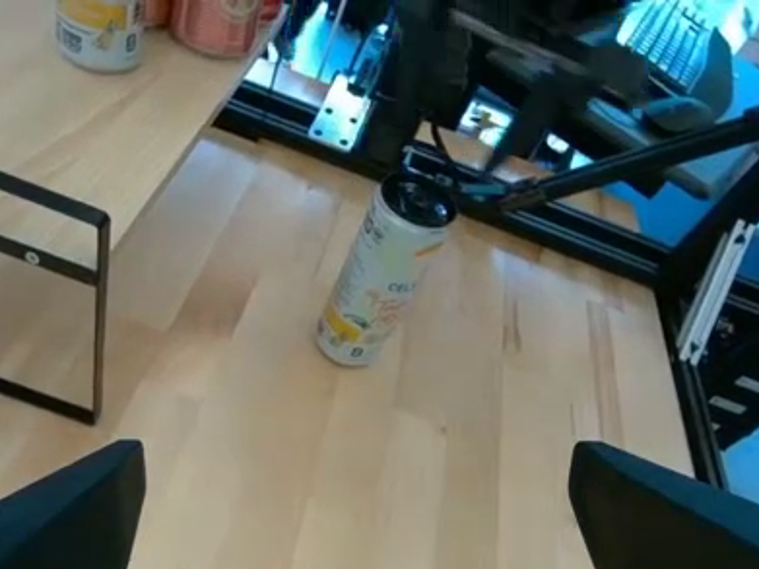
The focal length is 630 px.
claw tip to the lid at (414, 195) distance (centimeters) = 34.4
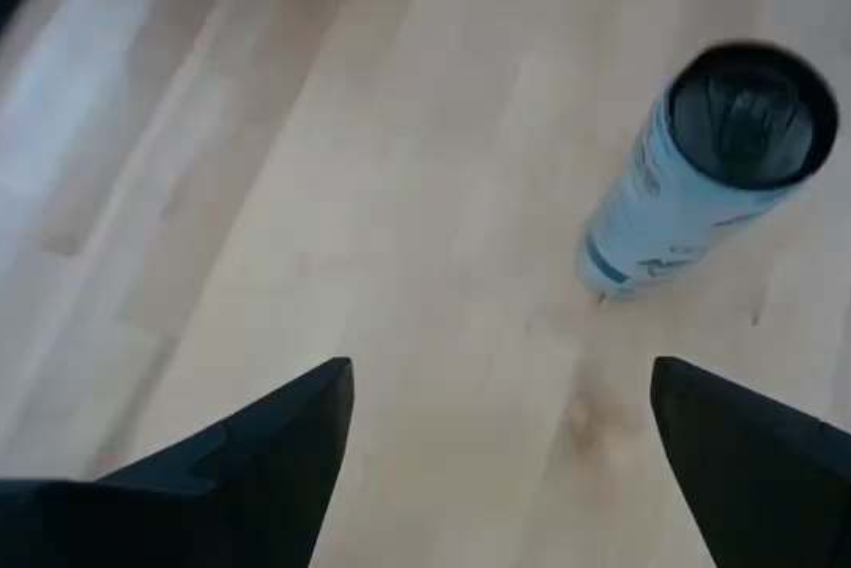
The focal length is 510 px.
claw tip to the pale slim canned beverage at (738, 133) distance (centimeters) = 12.8
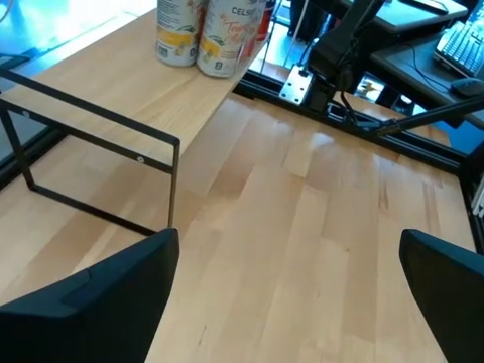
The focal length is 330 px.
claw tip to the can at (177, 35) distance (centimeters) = 38.7
